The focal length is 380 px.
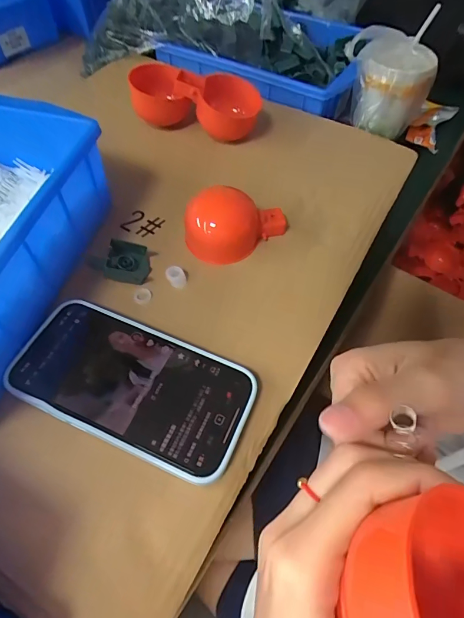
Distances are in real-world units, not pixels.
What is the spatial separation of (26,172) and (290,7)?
0.421m

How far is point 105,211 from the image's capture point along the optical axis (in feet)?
1.026

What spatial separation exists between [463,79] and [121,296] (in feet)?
1.921

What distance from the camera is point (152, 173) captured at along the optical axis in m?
0.367

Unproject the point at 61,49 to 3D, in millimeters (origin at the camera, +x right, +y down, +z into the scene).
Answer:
(-302, -459, 678)

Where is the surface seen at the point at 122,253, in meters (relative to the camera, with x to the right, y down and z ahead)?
(-0.085, -0.043, 0.297)

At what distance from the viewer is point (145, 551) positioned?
0.204m

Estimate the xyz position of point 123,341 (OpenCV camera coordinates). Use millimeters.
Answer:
(-72, 22, 257)

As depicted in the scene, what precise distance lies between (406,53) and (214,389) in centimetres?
38.5

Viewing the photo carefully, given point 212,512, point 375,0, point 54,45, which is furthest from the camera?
point 54,45

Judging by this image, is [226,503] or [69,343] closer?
[226,503]

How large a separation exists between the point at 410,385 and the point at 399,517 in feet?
0.181

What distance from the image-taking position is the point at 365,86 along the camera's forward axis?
0.398m

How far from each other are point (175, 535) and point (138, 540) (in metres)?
0.020

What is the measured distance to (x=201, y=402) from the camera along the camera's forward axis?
0.774 feet

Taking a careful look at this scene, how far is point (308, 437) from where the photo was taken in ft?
1.321

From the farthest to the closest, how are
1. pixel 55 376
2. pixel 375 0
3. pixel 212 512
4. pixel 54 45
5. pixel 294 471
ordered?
pixel 54 45 → pixel 375 0 → pixel 294 471 → pixel 55 376 → pixel 212 512

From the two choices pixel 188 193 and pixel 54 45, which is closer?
pixel 188 193

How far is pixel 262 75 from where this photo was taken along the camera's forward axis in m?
0.413

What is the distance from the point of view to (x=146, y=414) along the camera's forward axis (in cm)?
23.0

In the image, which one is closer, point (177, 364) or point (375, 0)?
point (177, 364)

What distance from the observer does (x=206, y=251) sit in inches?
11.94

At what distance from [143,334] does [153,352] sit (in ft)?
0.052
